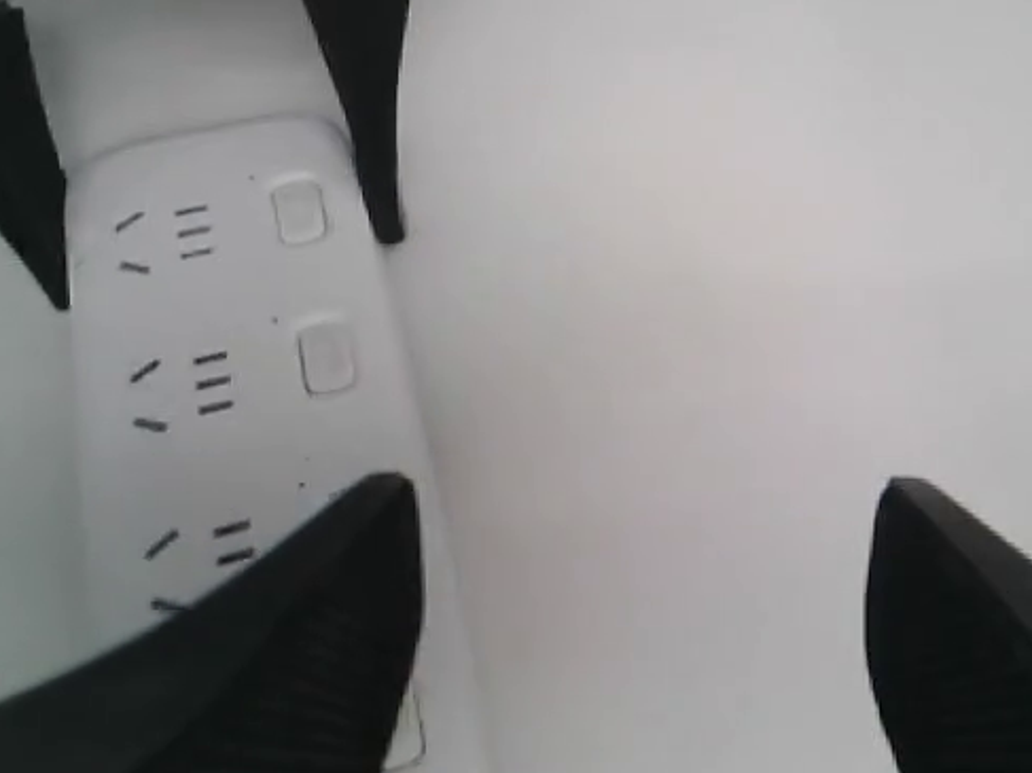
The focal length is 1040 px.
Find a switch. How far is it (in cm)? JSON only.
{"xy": [325, 344], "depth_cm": 24.8}
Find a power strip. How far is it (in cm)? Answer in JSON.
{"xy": [240, 356], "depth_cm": 24.4}
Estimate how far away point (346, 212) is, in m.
0.27
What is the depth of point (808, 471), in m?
0.27
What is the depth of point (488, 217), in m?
0.30
